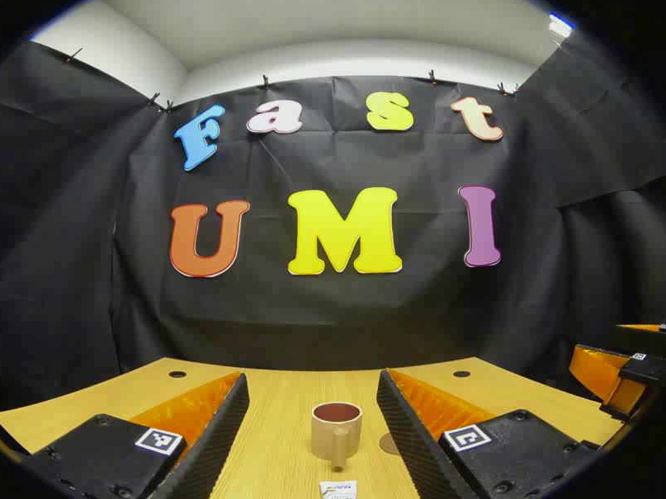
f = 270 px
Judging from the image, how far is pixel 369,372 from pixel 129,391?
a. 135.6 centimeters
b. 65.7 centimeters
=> b
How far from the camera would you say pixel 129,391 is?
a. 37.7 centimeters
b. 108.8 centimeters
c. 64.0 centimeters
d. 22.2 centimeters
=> a
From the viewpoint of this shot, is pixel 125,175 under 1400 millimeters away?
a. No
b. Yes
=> b
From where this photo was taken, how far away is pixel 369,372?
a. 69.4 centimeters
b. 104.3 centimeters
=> a
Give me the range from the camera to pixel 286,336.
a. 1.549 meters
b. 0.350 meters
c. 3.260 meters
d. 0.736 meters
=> d
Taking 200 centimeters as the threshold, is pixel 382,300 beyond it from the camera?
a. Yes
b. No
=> b
